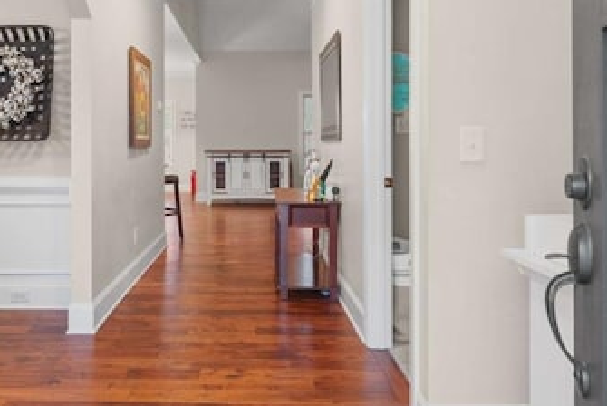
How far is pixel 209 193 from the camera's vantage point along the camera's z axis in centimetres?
1024

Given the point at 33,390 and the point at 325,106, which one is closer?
the point at 33,390

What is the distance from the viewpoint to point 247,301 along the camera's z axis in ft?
12.9

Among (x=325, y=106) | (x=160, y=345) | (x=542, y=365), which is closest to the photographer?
(x=542, y=365)

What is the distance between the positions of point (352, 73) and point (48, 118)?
1.97 m

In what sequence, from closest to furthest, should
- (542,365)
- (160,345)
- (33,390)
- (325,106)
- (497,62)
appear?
(542,365)
(497,62)
(33,390)
(160,345)
(325,106)

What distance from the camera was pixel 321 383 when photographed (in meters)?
2.65

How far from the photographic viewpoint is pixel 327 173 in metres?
4.39

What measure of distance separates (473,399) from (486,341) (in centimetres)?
21

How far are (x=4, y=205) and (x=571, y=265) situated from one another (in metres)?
3.59

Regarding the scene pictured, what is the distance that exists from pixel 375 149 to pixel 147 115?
96.9 inches

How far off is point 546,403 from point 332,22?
11.1ft

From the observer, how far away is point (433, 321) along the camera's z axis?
2.10 meters

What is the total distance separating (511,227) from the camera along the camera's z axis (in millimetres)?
2082

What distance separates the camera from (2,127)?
3435 mm

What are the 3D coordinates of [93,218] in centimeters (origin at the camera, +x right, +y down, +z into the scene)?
(-124, 9, 322)

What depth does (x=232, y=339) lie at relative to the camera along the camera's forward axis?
3166mm

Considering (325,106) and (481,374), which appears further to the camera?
(325,106)

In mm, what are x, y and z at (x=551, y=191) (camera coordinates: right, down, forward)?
(857, -48, 2087)

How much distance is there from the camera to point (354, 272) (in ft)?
11.8

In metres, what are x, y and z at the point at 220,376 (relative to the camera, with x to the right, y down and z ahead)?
(-0.40, 0.81, 2.68)

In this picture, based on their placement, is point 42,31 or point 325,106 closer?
point 42,31

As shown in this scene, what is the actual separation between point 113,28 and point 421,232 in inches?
102
